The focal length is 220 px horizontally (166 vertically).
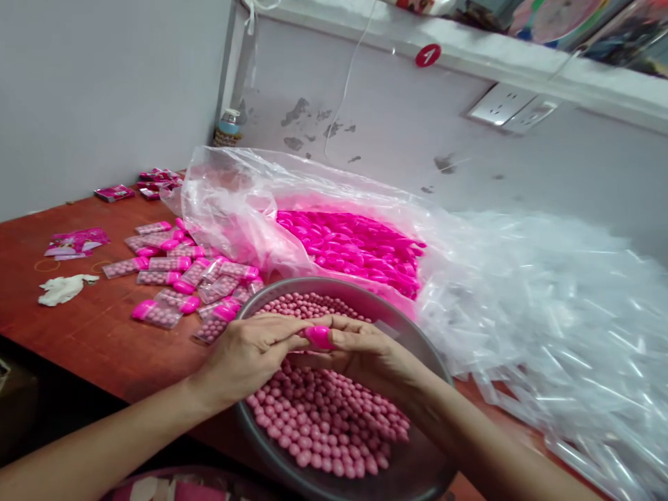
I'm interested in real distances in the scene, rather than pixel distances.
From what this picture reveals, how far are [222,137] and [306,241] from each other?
2.006ft

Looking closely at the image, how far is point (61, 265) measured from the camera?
246mm

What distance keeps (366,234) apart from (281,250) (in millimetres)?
241

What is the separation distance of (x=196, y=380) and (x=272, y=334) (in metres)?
0.08

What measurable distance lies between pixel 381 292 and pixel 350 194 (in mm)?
286

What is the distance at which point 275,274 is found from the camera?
417 mm

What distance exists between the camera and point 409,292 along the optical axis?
54.0cm

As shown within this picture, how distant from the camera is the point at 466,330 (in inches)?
18.93

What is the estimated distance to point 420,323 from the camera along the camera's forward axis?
1.490 feet

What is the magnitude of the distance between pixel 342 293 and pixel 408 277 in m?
0.17

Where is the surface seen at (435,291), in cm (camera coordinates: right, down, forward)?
(19.2, 11.1, 52.5)

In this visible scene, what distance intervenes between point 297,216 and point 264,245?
17.0 cm

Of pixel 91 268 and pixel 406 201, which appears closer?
pixel 91 268

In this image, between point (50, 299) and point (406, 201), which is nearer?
point (50, 299)

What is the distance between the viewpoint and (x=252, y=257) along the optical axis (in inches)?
15.51

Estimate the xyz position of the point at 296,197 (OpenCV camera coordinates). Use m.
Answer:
(-0.101, -0.194, 0.590)

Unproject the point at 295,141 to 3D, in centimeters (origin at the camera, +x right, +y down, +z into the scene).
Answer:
(-13.5, -51.5, 76.5)

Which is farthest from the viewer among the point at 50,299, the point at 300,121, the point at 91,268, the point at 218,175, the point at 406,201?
the point at 300,121

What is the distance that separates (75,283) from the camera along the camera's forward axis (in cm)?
23.6

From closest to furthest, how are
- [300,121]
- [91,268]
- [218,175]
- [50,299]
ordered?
[50,299], [91,268], [218,175], [300,121]

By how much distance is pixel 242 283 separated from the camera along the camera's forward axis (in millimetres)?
378

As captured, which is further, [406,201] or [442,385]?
[406,201]

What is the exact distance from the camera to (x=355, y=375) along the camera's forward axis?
248 mm
